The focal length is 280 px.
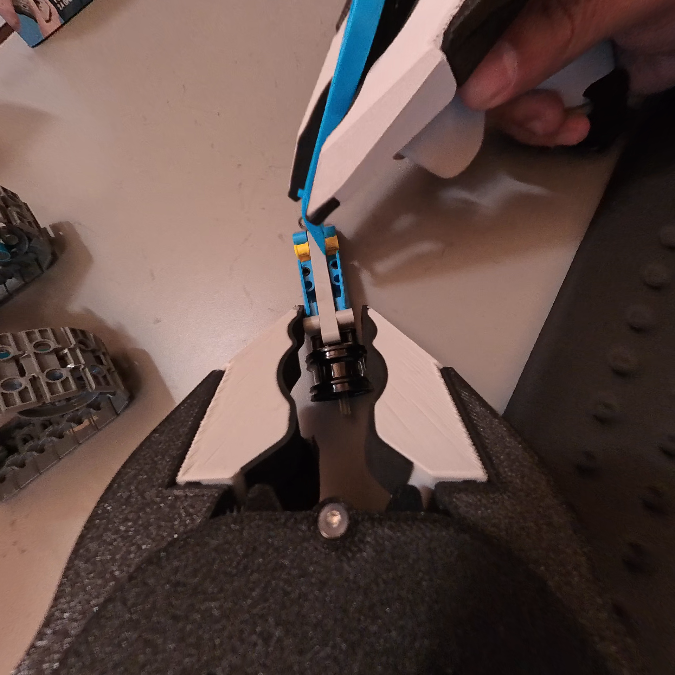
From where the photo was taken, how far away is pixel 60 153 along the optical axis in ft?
0.70

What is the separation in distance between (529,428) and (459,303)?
67 millimetres

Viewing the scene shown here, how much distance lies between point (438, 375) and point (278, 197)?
6.08 inches

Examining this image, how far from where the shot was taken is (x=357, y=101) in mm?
95

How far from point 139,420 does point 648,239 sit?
26.8cm

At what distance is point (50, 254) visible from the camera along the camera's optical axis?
0.18 metres

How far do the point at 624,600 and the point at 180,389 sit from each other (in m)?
0.20

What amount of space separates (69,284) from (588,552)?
11.71 inches

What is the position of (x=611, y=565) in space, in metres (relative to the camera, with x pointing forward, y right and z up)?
(0.101, 0.097, -0.081)

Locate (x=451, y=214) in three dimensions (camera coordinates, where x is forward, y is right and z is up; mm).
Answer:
(165, 66, 71)

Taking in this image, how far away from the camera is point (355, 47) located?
9.2 centimetres

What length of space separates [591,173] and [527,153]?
0.118ft

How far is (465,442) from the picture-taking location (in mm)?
70

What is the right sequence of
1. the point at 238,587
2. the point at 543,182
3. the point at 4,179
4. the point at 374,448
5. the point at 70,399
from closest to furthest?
1. the point at 238,587
2. the point at 374,448
3. the point at 70,399
4. the point at 543,182
5. the point at 4,179

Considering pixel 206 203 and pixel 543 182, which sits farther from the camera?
pixel 206 203

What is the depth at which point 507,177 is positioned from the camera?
16.7 cm

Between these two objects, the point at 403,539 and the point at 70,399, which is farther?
the point at 70,399

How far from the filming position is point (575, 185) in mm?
161

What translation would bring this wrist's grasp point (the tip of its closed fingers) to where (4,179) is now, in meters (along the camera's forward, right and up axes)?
(0.061, -0.251, 0.105)

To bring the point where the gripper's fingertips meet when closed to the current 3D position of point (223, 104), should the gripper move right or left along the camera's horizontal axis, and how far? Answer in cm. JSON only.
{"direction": "left", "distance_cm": 8.4}

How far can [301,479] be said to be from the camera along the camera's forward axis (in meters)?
0.14

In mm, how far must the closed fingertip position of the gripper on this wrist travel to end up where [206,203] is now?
119

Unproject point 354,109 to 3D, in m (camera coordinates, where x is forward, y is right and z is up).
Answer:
(0.095, 0.006, 0.077)

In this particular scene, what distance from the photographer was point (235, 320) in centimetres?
16.4

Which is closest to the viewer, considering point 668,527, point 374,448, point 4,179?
point 374,448

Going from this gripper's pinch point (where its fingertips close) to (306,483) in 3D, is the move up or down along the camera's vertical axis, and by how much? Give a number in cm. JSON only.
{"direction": "down", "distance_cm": 8.5}

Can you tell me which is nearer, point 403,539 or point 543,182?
point 403,539
